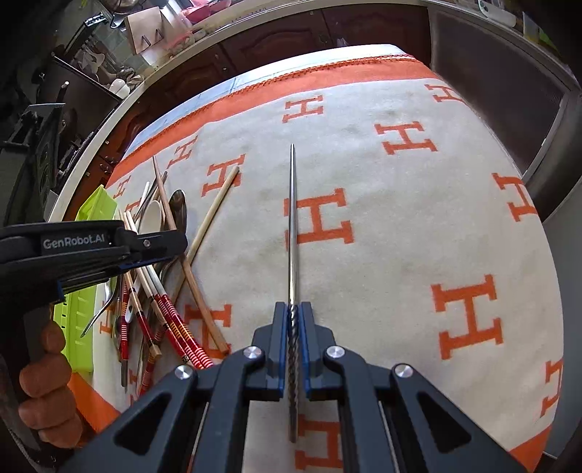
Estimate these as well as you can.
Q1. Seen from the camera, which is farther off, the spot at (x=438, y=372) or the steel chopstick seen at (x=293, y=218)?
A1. The steel chopstick seen at (x=293, y=218).

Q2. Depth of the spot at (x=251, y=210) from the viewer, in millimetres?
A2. 174 mm.

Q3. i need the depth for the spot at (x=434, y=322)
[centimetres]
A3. 10.2 cm.

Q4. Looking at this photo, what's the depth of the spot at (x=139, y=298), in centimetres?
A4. 17.0 cm.

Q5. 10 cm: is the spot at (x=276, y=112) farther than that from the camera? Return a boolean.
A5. True

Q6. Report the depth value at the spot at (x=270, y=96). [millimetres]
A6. 247 mm.

